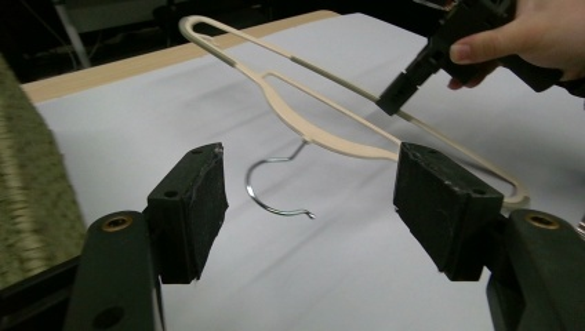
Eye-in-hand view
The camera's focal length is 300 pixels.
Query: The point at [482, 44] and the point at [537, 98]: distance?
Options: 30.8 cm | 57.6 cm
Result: 30.8 cm
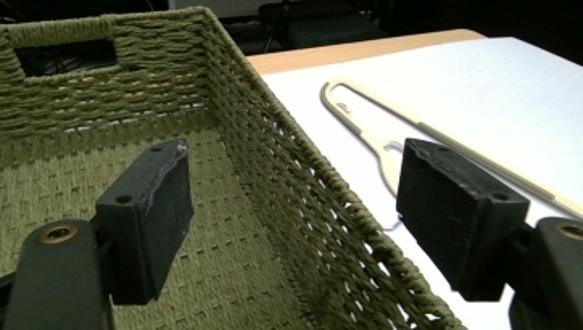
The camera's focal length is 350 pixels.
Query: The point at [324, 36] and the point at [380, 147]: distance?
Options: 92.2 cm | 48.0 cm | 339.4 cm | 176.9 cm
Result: 92.2 cm
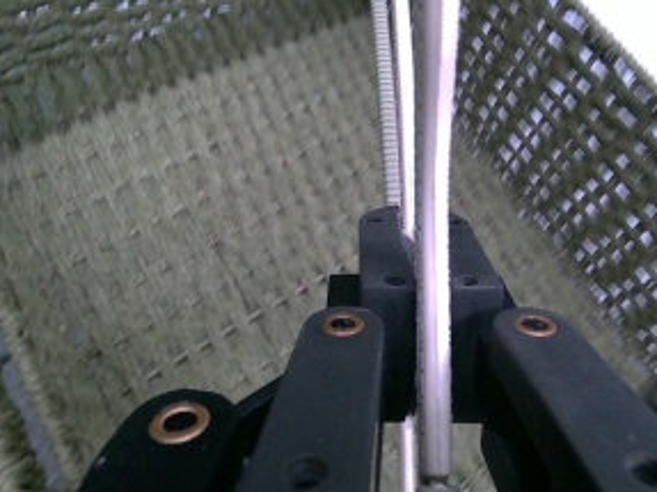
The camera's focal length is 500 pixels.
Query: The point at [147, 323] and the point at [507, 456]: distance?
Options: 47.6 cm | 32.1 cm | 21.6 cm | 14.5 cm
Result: 21.6 cm
